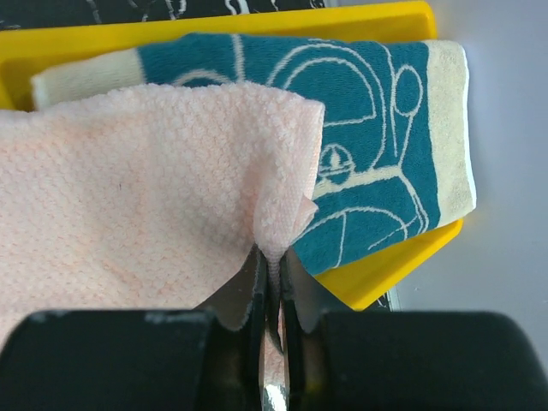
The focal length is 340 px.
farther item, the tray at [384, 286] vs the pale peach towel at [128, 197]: The tray
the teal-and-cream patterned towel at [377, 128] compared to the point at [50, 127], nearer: The point at [50, 127]
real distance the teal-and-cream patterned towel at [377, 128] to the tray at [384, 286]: 5.6 in
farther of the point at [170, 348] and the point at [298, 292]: The point at [298, 292]
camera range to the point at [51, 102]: 6.3 in
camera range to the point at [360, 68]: 9.9 in
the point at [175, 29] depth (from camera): 7.4 in
